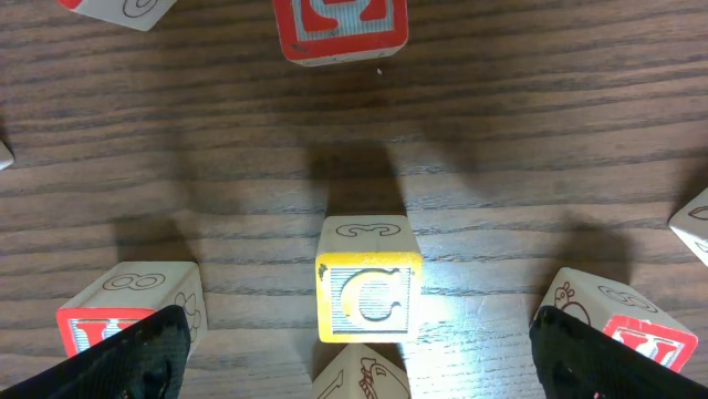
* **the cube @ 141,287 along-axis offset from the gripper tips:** 2 centimetres
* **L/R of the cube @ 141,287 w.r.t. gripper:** Left
